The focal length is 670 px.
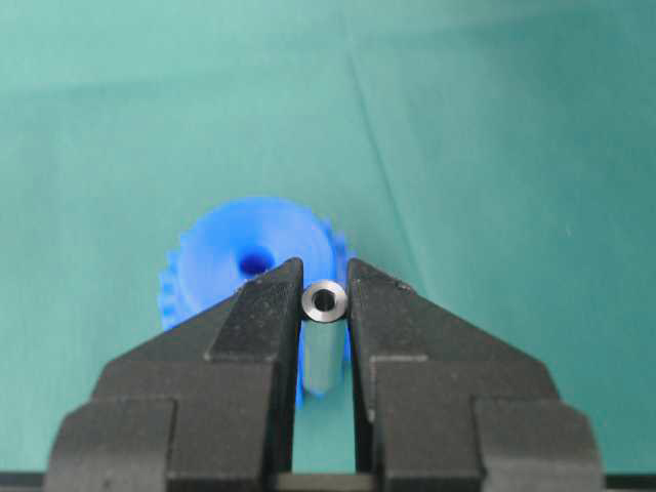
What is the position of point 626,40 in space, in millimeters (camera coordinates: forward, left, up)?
(381, -174, 123)

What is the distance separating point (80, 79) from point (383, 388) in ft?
1.062

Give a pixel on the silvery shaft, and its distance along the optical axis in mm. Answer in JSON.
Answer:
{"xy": [325, 301], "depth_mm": 143}

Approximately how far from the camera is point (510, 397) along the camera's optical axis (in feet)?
0.281

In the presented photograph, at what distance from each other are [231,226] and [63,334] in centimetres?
9.0

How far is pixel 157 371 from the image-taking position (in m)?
0.091

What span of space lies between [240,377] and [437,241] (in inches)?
8.88

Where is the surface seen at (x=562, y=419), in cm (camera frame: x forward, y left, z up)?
(8.1, -2.9, -2.0)

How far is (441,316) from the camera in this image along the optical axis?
11.4 centimetres

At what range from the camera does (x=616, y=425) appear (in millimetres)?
259

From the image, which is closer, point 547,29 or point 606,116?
point 606,116

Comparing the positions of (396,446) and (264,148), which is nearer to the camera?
(396,446)

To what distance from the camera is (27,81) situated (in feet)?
1.180

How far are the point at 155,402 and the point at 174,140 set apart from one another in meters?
0.271

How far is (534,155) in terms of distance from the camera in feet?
1.095

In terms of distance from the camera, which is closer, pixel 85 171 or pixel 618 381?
pixel 618 381

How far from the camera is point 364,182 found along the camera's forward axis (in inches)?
12.75

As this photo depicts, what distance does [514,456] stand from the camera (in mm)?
79
